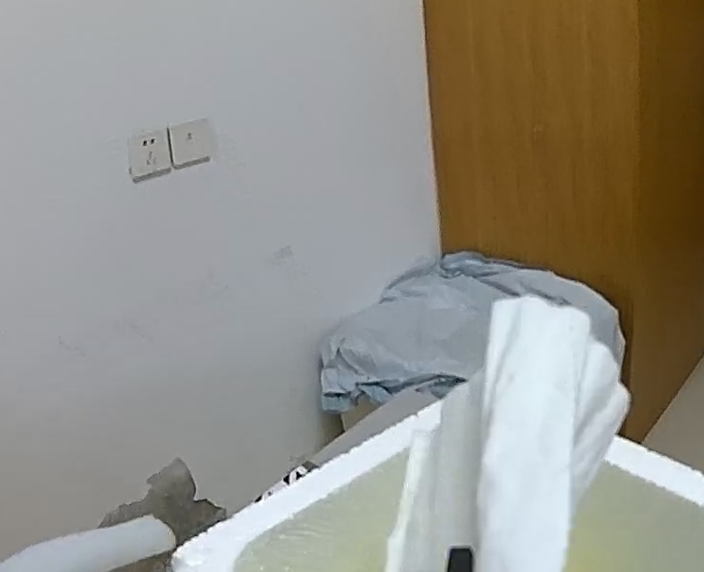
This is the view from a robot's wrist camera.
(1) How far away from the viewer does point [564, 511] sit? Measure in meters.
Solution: 0.09 m, roughly.
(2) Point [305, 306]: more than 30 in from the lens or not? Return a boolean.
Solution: True
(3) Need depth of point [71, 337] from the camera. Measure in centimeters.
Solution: Around 99 cm.
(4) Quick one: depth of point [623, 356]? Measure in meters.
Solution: I'd estimate 1.28 m.
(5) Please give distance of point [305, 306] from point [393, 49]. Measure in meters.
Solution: My estimate is 0.69 m.
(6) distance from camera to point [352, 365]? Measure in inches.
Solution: 51 in.
